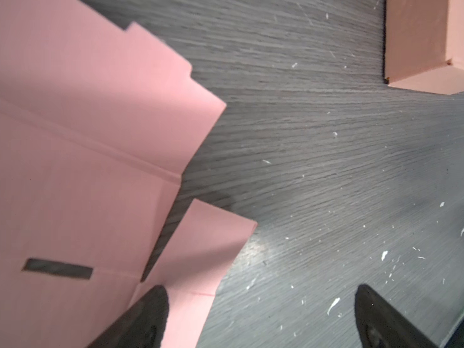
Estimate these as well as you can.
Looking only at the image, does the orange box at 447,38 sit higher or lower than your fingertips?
higher
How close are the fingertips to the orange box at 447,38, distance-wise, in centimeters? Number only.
19.0
